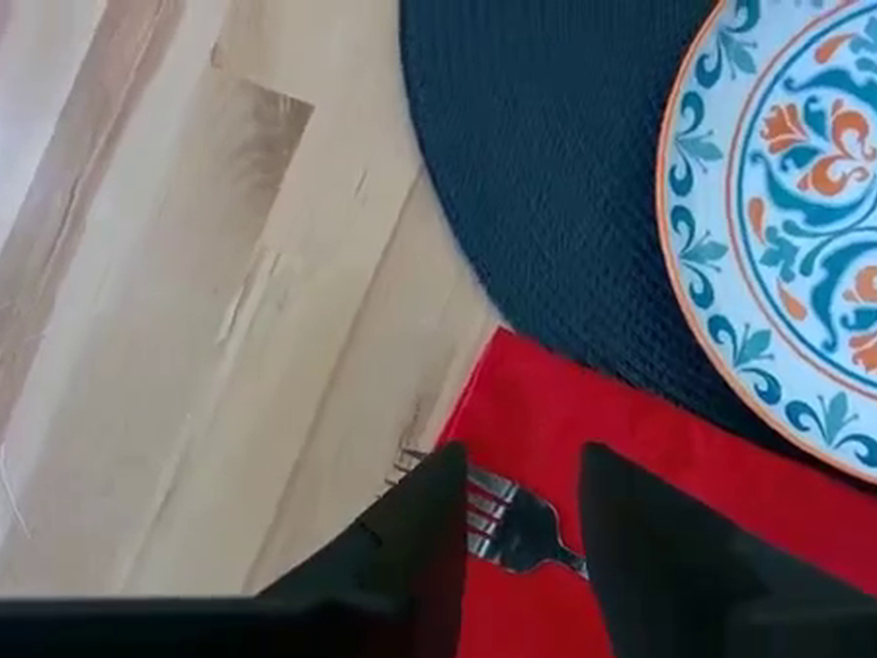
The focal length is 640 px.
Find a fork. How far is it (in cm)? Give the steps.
Position in the image: (510, 516)
Opposite edges: (508, 568), (539, 499)
Apparent size = sqrt((539 - 508)^2 + (568 - 499)^2) = 76 px
True size ≈ 2.7 cm
Depth = focal length * true size / apparent size = 640 * 2.7 / 76 = 22.7 cm
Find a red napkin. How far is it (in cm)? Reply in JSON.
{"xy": [542, 407], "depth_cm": 22.6}
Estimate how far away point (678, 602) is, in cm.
6.7
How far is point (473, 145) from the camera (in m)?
0.235
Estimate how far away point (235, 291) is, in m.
0.238
